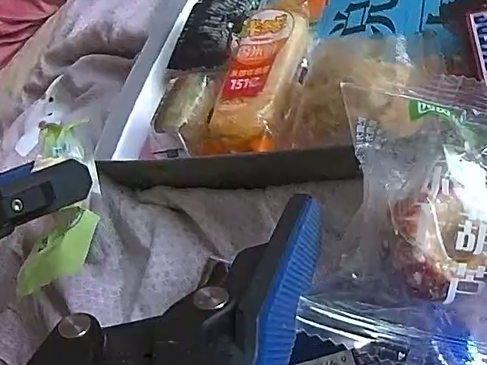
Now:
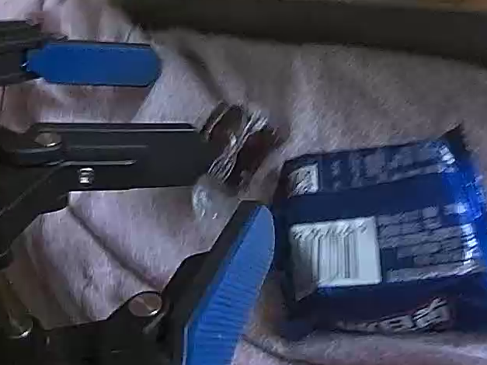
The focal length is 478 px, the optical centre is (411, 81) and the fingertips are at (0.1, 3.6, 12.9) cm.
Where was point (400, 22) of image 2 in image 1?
[337, 158]
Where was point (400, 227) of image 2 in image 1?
[375, 353]
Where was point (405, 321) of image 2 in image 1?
out of view
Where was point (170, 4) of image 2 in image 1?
[145, 168]
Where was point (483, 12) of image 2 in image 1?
[405, 135]
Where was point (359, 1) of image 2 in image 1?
[293, 145]
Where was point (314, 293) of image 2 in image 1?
out of view
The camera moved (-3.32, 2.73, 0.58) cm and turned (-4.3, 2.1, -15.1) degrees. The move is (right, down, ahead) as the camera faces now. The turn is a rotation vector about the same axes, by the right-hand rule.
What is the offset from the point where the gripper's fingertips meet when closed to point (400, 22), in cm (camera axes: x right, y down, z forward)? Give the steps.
In image 1: (337, 158)
Lens distortion: small
Without the rotation = (337, 158) rotated by (4.3, -2.1, 15.1) degrees = (307, 98)
Shift in x = 307 - 400 = -93 px
Pixels from centre = 307 - 411 = -104 px
Depth = (focal length × move right - pixels from centre × move ahead) / shift = (478 × (-3.32) - (-104) × 0.58) / (-93) = (-1586.96 - (-60.32)) / (-93) = -1526.64 / (-93) = 16.4 cm
Right of the camera = (x - centre x) × depth / focal length = (400 - 411) × 16.4 / 478 = -0.4 cm
Down from the camera = (y - centre y) × depth / focal length = (22 - 81) × 16.4 / 478 = -2.0 cm
Offset = (right, down, depth) - fingertips = (-0.4, -2.0, 16.4) - (0.1, 3.6, 12.9) = (-0.5, -5.6, 3.5) cm
Would closing now pinch that exact spot? no
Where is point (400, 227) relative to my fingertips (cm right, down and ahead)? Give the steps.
In image 1: (375, 353)
Lens distortion: too large to triangulate
Estimated depth ≈ 12.9 cm
Right of the camera ≈ -0.3 cm
Down from the camera ≈ 4.1 cm
Offset = (right, down, depth) - fingertips = (-0.3, 4.1, 12.9) - (0.1, 3.6, 12.9) = (-0.4, 0.5, 0.0) cm
Would closing now pinch that exact spot? yes
